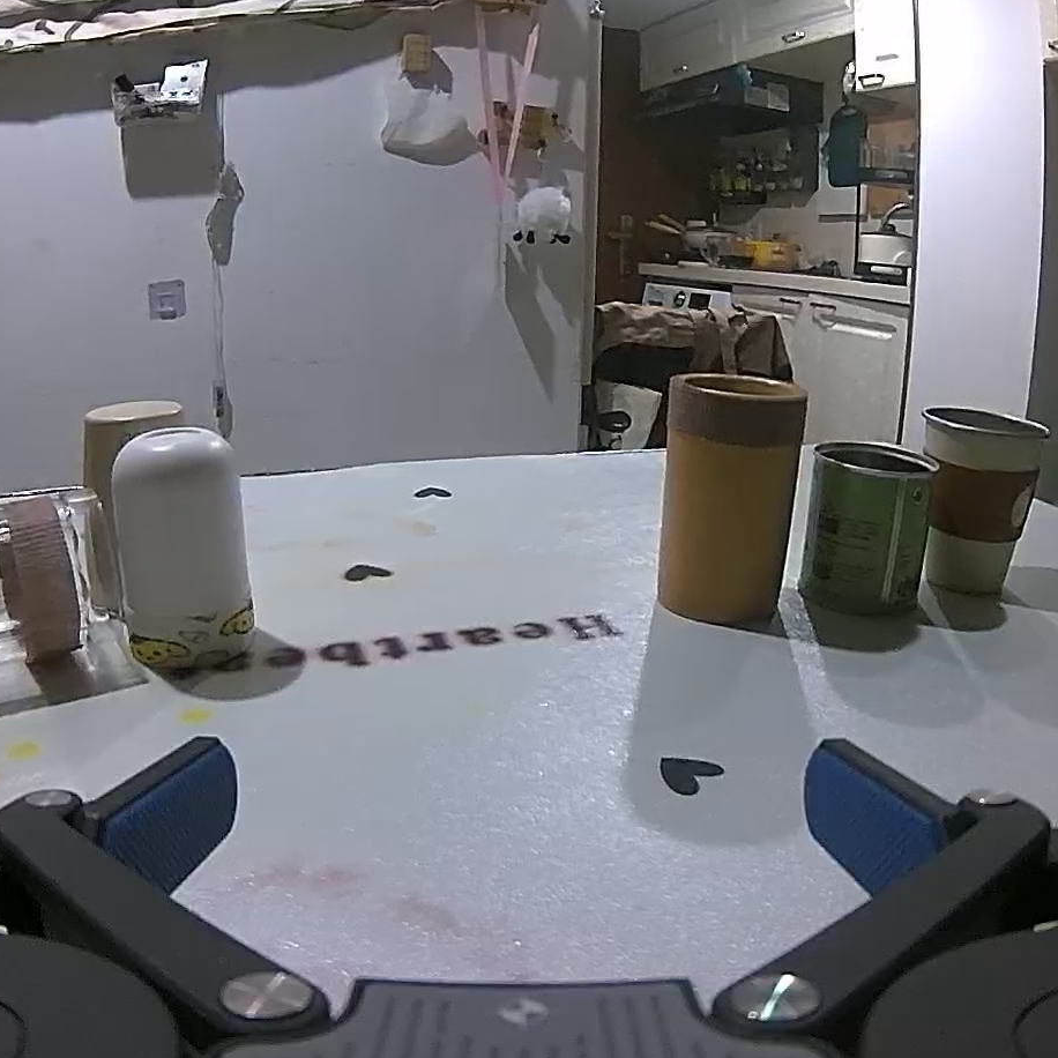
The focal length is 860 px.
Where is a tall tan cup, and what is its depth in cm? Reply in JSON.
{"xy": [737, 429], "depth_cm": 40.3}
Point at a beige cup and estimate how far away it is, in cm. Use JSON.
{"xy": [986, 455], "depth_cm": 44.3}
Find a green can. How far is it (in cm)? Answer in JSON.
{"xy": [871, 491], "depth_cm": 42.8}
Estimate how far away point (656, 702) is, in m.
0.361
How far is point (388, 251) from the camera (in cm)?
125.1
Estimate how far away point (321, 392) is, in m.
1.287
